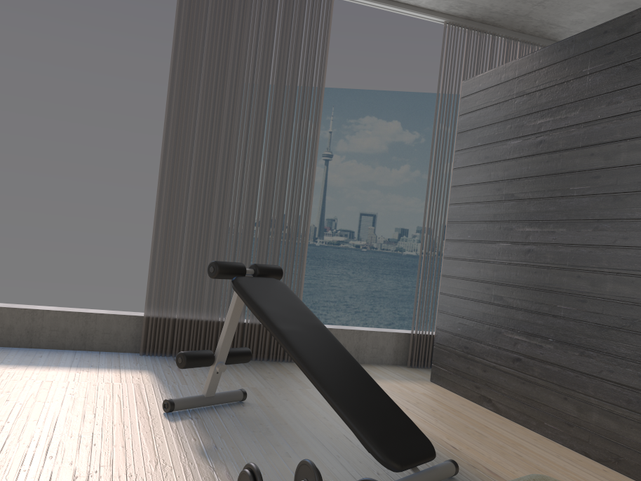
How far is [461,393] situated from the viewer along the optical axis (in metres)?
4.01

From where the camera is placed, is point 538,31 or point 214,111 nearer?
point 214,111

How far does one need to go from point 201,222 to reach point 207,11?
1.47 metres

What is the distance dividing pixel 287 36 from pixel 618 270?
9.15 feet

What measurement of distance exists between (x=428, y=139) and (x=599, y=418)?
103 ft

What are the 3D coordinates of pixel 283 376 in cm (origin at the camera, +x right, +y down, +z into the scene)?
(-24, 89, 403)

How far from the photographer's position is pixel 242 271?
2.92 metres

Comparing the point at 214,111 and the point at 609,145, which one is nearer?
the point at 609,145

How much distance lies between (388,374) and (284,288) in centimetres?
180

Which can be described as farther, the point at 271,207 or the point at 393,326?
the point at 393,326

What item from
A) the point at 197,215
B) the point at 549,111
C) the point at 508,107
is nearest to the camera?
the point at 549,111

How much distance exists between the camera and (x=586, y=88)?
10.6 ft

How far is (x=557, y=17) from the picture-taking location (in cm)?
471

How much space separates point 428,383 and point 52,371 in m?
2.44

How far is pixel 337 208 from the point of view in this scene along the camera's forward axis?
34.3m

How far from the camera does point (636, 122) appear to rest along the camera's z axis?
9.53 ft

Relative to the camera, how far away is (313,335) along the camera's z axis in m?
2.72

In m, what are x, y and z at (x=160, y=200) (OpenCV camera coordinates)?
(-1.10, -0.27, 4.27)

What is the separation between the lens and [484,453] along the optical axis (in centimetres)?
285

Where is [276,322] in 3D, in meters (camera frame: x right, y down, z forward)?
(-0.19, 0.35, 2.66)

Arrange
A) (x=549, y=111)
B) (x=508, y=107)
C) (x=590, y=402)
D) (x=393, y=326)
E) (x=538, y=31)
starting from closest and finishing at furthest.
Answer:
(x=590, y=402), (x=549, y=111), (x=508, y=107), (x=538, y=31), (x=393, y=326)

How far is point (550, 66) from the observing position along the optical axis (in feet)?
11.6

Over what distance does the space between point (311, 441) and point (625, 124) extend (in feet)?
6.82
